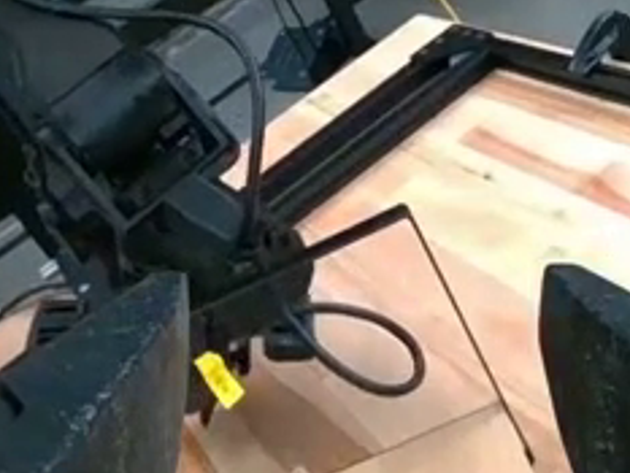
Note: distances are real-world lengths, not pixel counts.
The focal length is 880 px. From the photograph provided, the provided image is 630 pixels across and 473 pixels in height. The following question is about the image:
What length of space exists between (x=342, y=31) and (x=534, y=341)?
8.335 ft

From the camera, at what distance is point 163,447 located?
0.092 m

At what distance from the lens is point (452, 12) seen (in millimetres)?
3056

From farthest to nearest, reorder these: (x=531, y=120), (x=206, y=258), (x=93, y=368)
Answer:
(x=531, y=120), (x=206, y=258), (x=93, y=368)

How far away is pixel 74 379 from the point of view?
7.5 cm

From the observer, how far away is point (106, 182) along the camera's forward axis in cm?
46.0

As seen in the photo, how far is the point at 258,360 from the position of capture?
658 mm

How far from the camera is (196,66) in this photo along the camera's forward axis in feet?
11.081

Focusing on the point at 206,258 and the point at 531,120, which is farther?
the point at 531,120

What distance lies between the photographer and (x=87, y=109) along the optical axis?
1.474ft

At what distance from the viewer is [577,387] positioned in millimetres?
96

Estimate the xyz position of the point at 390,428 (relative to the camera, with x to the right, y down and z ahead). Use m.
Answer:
(0.046, 0.117, 0.557)

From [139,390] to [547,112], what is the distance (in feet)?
2.284

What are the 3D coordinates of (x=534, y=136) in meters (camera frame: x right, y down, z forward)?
(0.178, -0.082, 0.715)

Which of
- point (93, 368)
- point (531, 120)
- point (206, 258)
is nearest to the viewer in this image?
point (93, 368)

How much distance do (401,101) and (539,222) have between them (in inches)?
9.34

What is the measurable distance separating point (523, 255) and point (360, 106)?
0.287m

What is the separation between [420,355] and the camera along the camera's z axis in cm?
58.4

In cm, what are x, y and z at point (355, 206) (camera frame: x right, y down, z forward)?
(3.4, -2.7, 75.6)

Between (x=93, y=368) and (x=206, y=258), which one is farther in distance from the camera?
(x=206, y=258)

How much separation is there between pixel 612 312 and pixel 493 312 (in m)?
0.509

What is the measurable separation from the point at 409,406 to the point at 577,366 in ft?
1.566
